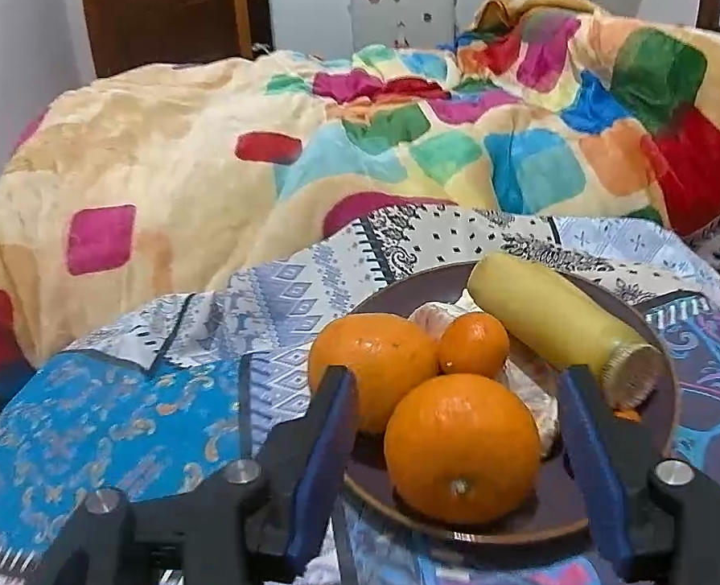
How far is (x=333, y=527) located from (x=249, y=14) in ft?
6.648

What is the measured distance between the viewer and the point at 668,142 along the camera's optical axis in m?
0.538

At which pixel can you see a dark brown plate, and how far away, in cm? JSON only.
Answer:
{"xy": [524, 518], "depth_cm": 19.3}

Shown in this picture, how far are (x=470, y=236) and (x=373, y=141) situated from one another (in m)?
0.249

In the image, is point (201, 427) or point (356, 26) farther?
point (356, 26)

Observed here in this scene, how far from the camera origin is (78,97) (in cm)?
67.2

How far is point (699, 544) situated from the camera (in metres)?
0.053

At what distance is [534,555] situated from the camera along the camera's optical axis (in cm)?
19.0

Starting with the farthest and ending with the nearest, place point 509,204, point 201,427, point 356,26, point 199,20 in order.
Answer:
point 199,20
point 356,26
point 509,204
point 201,427

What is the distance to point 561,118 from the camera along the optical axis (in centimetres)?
61.3

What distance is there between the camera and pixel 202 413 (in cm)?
27.9

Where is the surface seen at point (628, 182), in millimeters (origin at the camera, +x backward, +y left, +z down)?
(-505, -310, -127)

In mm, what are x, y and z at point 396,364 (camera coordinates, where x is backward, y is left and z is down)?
(-215, -15, 31)

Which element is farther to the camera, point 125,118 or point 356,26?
point 356,26

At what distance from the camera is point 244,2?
1.671m

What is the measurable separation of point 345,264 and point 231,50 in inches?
92.30

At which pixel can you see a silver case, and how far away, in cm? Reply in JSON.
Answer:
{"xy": [401, 6], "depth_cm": 146.2}

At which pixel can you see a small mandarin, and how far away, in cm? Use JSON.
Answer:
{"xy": [475, 343], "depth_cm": 20.9}

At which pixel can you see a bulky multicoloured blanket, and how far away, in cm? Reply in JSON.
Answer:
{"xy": [458, 134], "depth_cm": 57.8}

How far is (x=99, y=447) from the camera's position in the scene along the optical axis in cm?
26.5

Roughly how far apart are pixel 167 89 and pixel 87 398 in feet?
2.097
